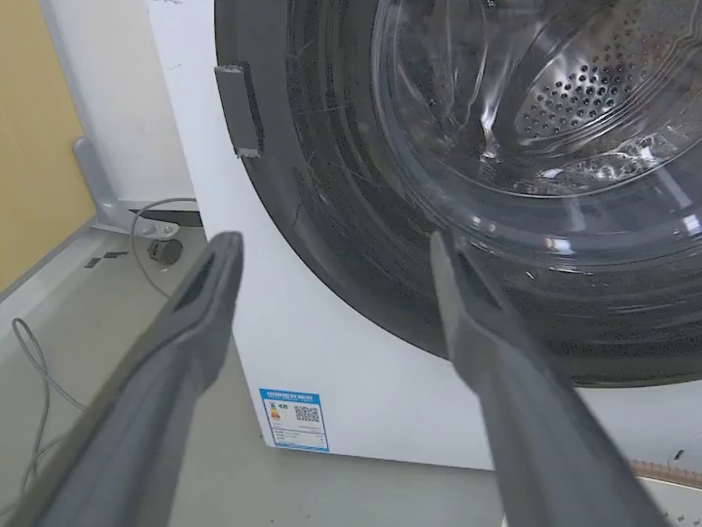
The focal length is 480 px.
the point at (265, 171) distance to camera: 12.8 inches
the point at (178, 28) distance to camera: 12.0 inches
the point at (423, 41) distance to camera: 12.3 inches
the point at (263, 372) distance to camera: 20.2 inches
